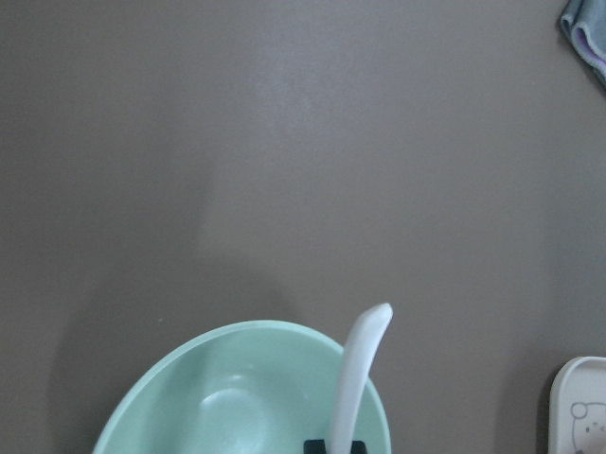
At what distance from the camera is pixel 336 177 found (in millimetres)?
276

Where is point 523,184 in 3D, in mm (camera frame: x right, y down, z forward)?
(168, -34, 337)

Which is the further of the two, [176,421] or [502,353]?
[502,353]

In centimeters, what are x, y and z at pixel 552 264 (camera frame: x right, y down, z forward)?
(19.3, 2.7, 34.0)

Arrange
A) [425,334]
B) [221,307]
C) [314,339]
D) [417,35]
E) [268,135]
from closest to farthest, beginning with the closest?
[314,339]
[221,307]
[268,135]
[425,334]
[417,35]

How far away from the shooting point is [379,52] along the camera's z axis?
0.978 feet

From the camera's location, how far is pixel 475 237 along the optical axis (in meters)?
0.314

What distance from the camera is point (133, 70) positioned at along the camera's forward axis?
9.27 inches

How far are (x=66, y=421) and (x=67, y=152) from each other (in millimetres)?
130

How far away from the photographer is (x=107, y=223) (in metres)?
0.223

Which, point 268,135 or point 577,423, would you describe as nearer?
point 268,135

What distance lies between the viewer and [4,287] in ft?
0.667

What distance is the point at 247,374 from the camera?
0.226 meters

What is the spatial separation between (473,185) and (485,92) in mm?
75

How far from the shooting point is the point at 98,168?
22.4 centimetres

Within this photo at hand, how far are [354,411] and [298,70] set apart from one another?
20.3cm

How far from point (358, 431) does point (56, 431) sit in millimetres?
142

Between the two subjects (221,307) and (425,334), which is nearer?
(221,307)

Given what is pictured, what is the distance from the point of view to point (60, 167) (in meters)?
0.217

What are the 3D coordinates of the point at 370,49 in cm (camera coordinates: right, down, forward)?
(4.5, -12.1, 29.5)

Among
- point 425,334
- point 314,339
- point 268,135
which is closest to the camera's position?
point 314,339

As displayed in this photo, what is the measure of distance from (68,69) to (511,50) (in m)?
0.315

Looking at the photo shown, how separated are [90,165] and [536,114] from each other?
325 mm
